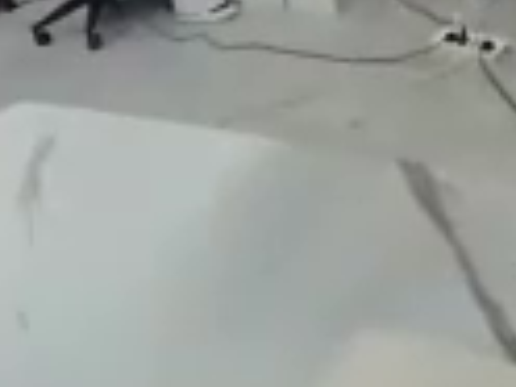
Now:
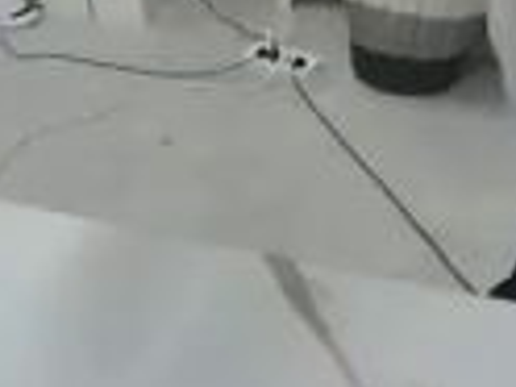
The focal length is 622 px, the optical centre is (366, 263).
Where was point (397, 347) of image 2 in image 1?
out of view
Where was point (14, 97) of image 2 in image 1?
[213, 85]
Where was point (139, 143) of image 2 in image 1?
[330, 126]
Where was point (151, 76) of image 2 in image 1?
[343, 63]
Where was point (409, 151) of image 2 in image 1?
out of view
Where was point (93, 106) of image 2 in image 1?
[287, 91]
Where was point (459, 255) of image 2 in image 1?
out of view
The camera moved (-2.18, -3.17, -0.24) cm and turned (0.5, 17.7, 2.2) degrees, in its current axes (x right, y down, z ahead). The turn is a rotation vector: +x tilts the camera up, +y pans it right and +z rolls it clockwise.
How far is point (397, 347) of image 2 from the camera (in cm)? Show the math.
Match in image 1: out of view, so can't triangulate
Depth by eye ≈ 19.3 cm
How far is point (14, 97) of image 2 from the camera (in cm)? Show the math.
Match in image 1: (213, 85)
Lens distortion: too large to triangulate
Depth by eye ≈ 170.3 cm
